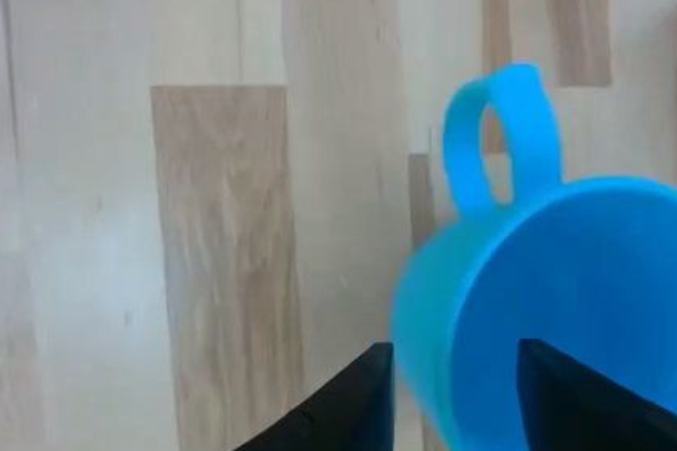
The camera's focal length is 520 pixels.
If the items were listed from top to bottom as they appear in the image, would the handle at (509, 90) come after the blue mug at (602, 268)?
[1] yes [2] no
[2] no
Turning the photo 90 degrees so its right edge becomes the bottom, would the blue mug at (602, 268) be above or below the gripper?
[1] above [2] below
[2] below
When the blue mug at (602, 268) is dragged toward the photo's centre, which side of it trails, left or right?
[1] right [2] left
[1] right
